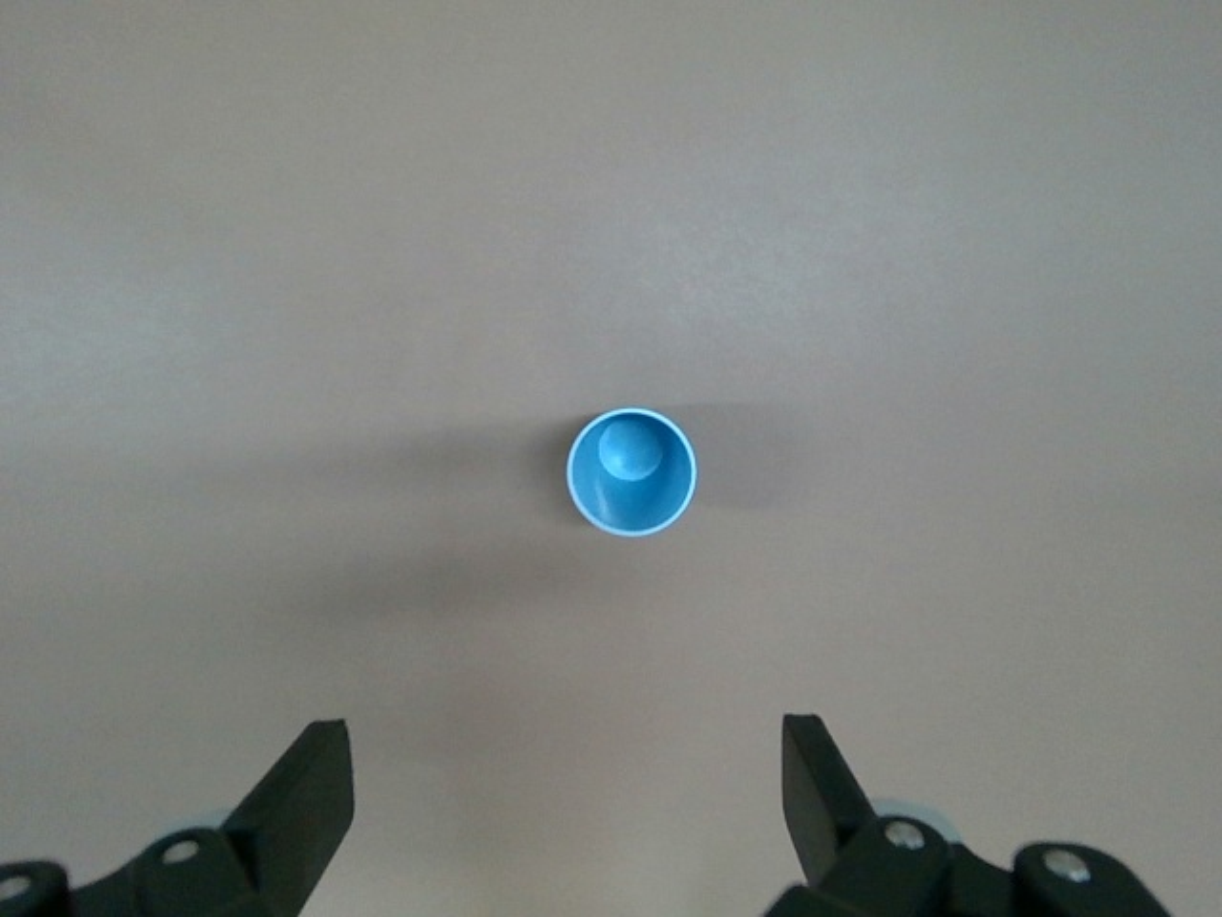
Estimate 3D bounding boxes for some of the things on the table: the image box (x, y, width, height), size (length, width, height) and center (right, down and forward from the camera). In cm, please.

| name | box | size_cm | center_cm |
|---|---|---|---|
| blue cup | [567, 407, 130, 130] | [8.4, 7.2, 7.9] | [1.4, 0.7, 51.5] |

